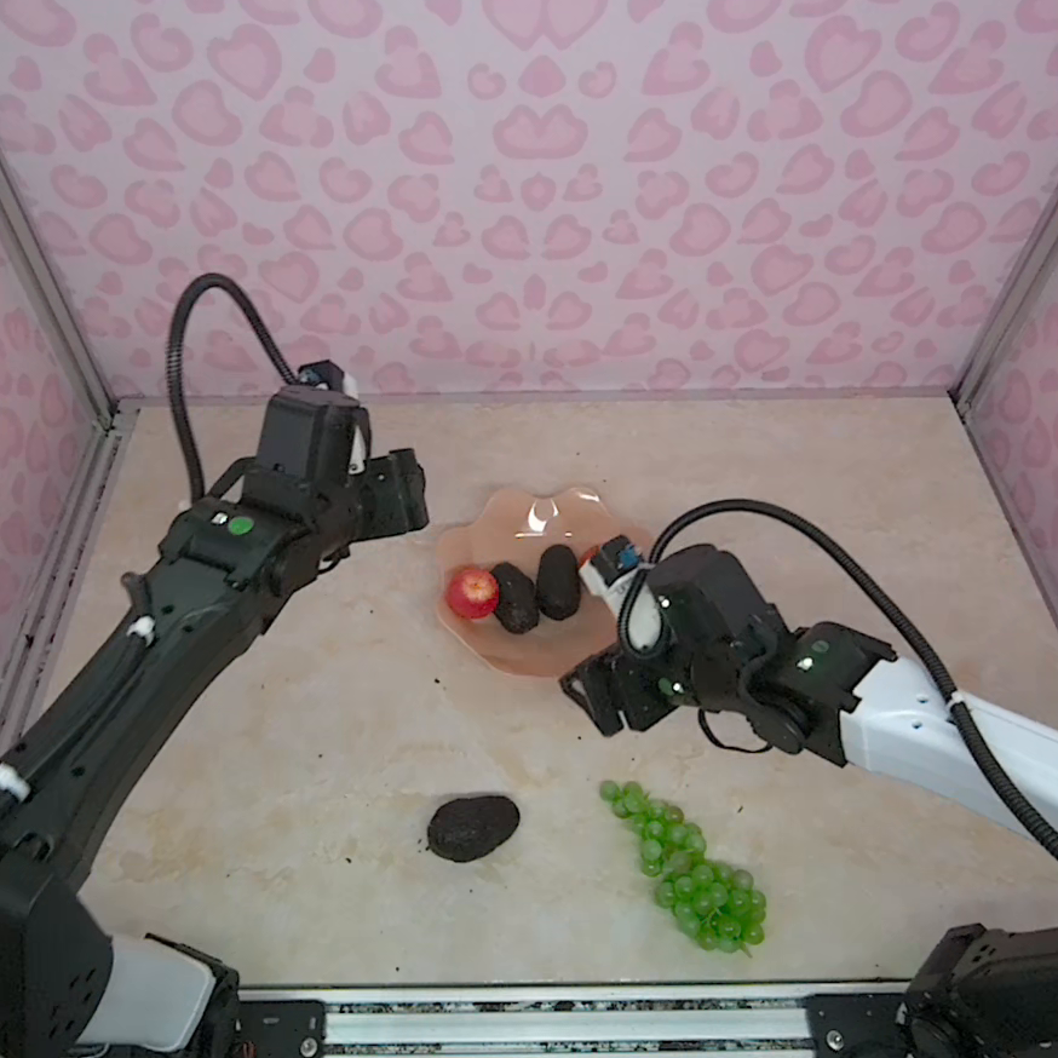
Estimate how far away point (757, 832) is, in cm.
86.3
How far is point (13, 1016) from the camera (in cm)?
40.8
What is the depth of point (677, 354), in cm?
121.7
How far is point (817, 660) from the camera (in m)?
0.593
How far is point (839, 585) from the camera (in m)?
0.625
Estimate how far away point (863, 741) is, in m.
0.554
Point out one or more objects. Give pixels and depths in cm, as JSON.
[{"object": "green grape bunch", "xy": [720, 906], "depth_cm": 78.6}]
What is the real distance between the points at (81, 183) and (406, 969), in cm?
88.2
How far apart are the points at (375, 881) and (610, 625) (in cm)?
35.4
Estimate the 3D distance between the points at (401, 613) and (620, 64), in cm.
63.2
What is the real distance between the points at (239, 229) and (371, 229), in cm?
15.5
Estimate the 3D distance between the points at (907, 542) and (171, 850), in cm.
87.8
